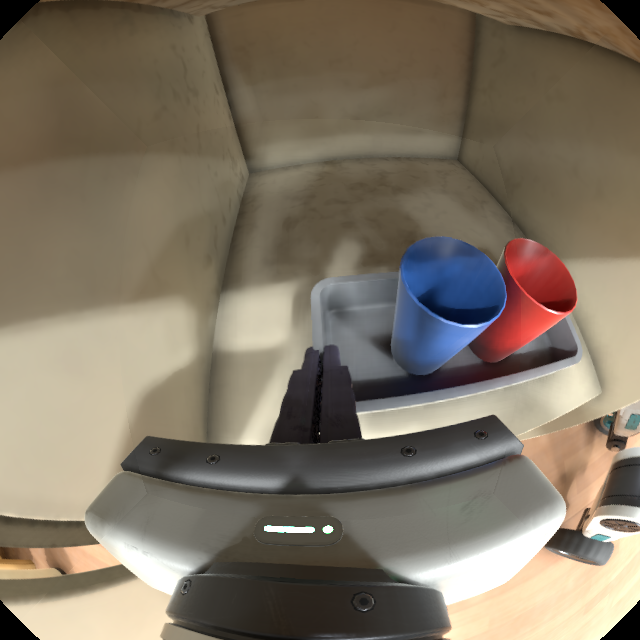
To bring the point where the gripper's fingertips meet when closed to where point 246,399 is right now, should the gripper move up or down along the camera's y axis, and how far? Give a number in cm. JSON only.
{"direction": "down", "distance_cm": 4.2}

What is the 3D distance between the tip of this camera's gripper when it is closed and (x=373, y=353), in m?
0.053

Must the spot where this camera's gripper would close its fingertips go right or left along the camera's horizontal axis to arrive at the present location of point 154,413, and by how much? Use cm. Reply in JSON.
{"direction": "left", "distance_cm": 11.7}

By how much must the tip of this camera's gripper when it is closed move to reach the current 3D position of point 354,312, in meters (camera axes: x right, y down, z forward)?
(0.032, -0.040, 0.050)

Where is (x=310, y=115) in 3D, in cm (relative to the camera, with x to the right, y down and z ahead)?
(-1.7, -37.1, 36.2)

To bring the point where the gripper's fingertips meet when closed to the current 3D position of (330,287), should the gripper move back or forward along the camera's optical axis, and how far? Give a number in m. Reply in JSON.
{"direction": "forward", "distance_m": 0.023}

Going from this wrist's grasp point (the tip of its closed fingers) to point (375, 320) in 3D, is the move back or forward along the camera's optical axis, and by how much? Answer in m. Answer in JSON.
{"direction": "forward", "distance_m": 0.043}

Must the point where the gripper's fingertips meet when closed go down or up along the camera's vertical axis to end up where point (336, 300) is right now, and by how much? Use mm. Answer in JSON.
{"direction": "up", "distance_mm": 51}

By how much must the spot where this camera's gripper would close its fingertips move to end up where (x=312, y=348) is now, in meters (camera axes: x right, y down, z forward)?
(-0.009, -0.010, -0.009)

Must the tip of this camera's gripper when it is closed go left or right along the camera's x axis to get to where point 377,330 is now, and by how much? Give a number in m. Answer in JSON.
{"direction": "right", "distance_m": 0.053}

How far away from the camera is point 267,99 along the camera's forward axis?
32.5 centimetres

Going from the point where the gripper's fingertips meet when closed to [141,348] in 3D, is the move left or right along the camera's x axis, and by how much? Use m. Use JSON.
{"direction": "left", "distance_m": 0.123}

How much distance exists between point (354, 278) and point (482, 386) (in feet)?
0.466

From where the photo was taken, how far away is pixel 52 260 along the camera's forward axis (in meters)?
0.073

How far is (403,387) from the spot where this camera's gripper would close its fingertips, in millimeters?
76

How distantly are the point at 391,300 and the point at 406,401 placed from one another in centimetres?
11.5

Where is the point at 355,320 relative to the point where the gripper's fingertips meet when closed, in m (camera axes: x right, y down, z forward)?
(0.032, -0.032, 0.045)

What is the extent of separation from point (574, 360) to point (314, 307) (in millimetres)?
259

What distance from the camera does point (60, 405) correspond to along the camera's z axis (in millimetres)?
70

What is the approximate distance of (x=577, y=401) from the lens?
0.172 metres
